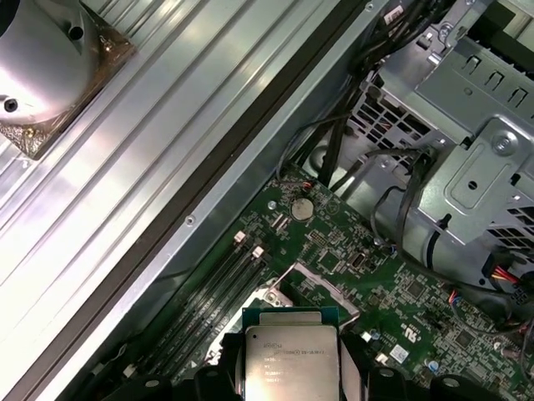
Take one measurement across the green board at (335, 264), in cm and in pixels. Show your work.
Actual size ≈ 25.4 cm
Edge pixels: (240, 216), (498, 348)
Size in pixels = √((498 − 240)² + (348 − 216)²) = 290 px
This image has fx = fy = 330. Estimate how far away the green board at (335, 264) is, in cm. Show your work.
Distance = focal length × actual size / size in pixels = 330 × 25.4 / 290 = 28.9 cm
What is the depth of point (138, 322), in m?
0.285
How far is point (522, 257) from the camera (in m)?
0.296
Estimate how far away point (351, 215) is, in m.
0.301
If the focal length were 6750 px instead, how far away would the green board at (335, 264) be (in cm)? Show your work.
Distance = focal length × actual size / size in pixels = 6750 × 25.4 / 290 = 591.2 cm
